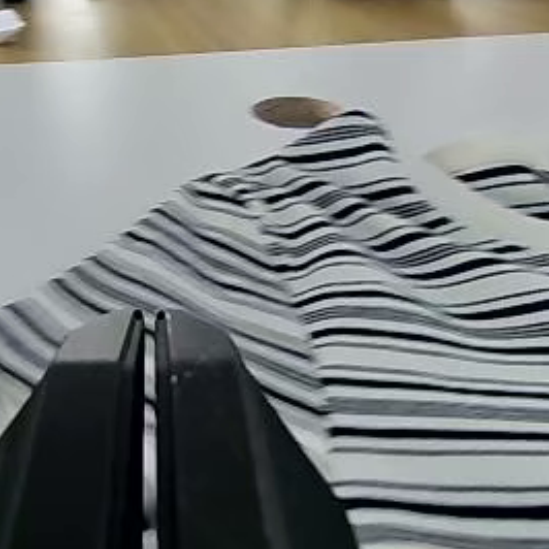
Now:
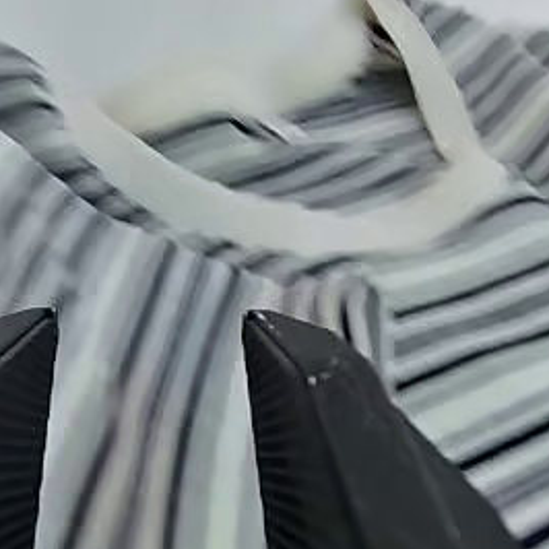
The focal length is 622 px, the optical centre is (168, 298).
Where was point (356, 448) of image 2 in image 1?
on the gripper
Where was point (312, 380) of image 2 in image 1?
on the gripper
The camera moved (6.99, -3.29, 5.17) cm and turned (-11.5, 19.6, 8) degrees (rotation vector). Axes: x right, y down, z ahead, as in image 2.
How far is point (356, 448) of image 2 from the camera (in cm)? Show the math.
Match in image 1: it moves with the camera, so can't triangulate
Depth by eye ≈ 6.3 cm
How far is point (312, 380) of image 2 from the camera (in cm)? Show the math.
Match in image 1: it moves with the camera, so can't triangulate
Depth by eye ≈ 7.1 cm
